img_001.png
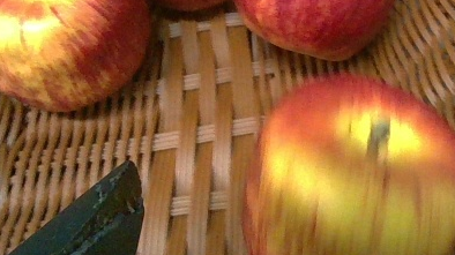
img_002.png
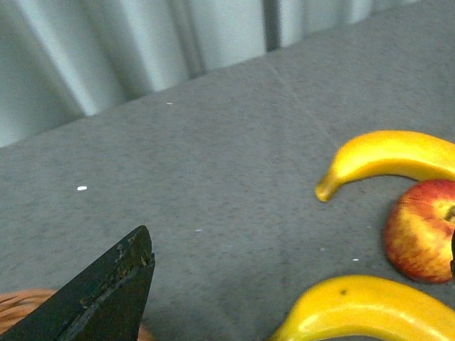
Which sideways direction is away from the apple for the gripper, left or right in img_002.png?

Left.

